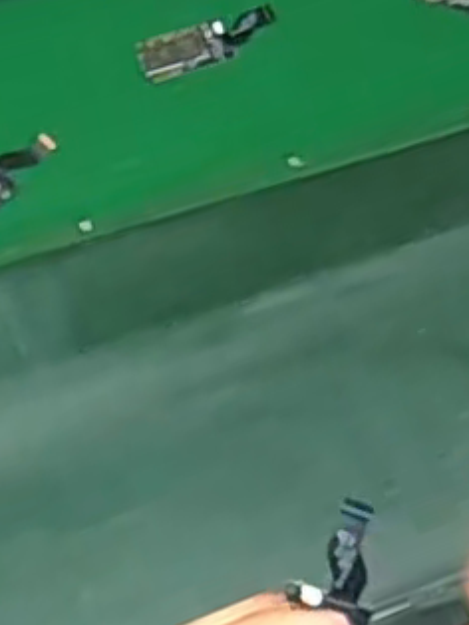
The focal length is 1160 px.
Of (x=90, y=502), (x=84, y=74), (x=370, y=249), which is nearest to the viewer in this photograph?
(x=90, y=502)

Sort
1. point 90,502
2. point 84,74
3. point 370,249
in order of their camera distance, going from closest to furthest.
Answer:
point 90,502 → point 370,249 → point 84,74

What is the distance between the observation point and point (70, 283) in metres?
0.410

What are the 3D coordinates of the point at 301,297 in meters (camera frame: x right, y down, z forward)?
(0.024, -0.006, 0.413)

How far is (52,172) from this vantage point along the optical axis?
0.443 metres

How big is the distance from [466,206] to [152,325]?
0.125 metres

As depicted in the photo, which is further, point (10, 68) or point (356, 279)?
point (10, 68)

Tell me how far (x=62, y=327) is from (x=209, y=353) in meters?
0.051

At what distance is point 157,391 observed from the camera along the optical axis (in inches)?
15.61

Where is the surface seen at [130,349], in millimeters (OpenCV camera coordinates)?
(-35, 12, 401)

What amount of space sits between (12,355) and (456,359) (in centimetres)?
15.2

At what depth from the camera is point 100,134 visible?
1.484ft

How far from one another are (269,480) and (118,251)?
9.8 centimetres

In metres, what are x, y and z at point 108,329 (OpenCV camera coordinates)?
(-0.043, 0.005, 0.404)

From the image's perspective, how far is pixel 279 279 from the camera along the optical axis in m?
0.416

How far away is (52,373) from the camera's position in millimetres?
396

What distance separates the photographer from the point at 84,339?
1.317 ft

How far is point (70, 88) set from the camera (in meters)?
0.463

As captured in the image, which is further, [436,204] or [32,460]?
[436,204]

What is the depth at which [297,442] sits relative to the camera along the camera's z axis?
1.296 ft

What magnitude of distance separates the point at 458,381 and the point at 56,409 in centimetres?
13.7

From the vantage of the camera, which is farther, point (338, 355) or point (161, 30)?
point (161, 30)

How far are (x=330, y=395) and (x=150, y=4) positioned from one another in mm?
191
